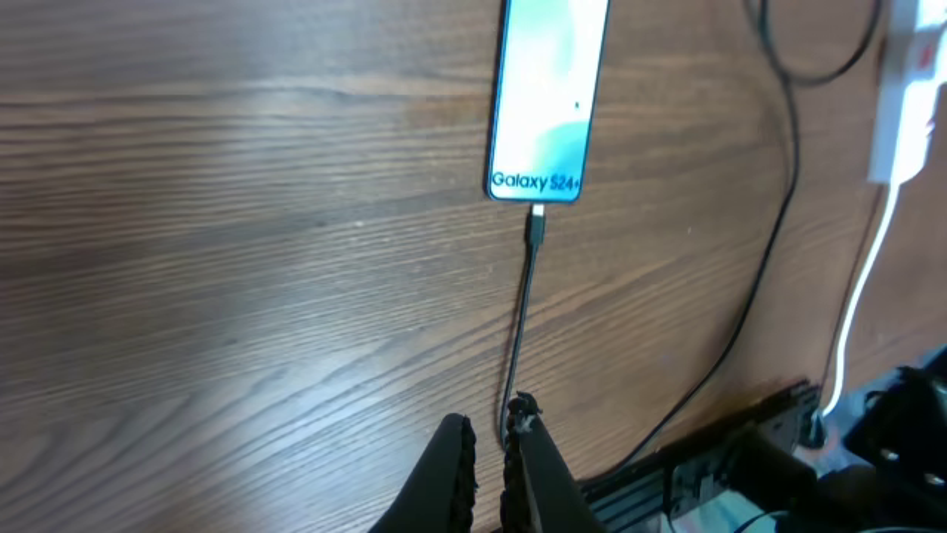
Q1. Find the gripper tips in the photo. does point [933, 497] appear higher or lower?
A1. lower

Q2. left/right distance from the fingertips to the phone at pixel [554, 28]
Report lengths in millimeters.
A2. 50 right

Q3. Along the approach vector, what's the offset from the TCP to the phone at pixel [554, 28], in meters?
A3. 0.266

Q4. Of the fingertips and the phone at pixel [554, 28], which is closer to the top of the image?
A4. the phone at pixel [554, 28]

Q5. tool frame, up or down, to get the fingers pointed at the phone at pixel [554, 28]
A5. up

